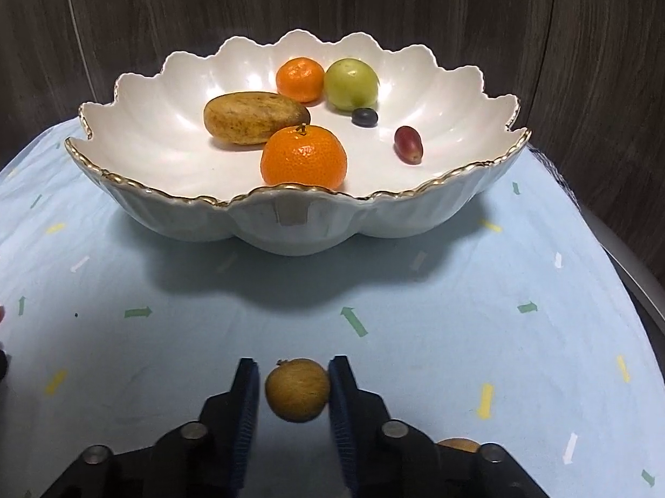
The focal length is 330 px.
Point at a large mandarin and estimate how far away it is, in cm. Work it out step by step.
Pixel: (303, 158)
Edges: (262, 153), (347, 159)
Size in the image = √((347 - 262)² + (159 - 153)²) = 85 px
Real size ≈ 4.6 cm
Distance from the camera = focal length · real size / size in the image = 330 · 4.6 / 85 = 17.9 cm
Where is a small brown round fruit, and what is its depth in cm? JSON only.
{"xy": [298, 390], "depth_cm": 10.7}
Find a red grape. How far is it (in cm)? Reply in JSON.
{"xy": [409, 144], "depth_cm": 20.2}
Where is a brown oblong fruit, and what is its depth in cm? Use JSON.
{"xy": [255, 118], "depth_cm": 20.4}
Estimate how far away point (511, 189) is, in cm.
19.7
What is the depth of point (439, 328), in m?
0.136
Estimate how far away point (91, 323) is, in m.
0.147
